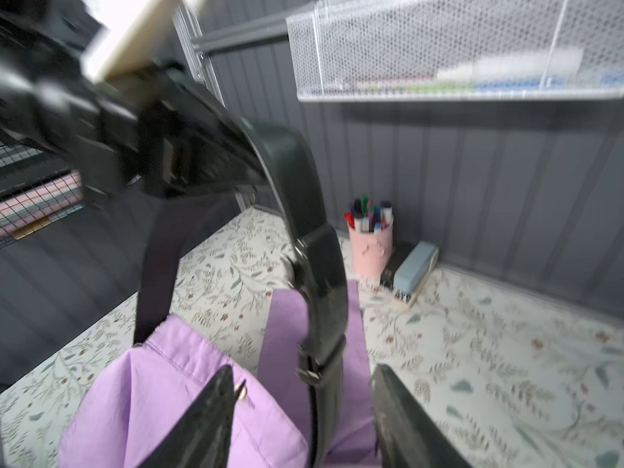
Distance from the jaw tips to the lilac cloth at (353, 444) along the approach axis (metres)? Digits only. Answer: 0.13
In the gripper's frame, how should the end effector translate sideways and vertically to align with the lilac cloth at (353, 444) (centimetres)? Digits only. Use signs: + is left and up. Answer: -6, -31
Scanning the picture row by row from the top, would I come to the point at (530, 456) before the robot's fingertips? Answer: no
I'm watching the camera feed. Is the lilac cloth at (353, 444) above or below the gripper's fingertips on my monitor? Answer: below
